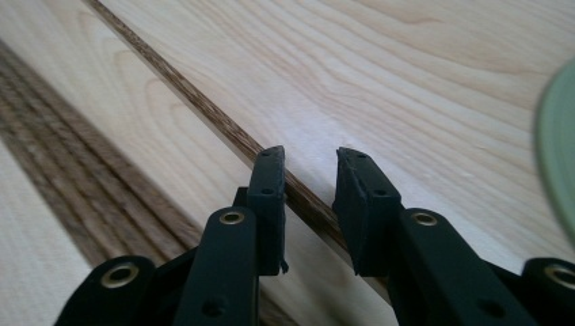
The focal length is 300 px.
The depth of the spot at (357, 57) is 0.143 m.
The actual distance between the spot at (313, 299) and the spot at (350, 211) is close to 0.036 m.
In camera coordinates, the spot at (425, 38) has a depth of 0.147 m.
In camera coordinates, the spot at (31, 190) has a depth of 0.119 m.
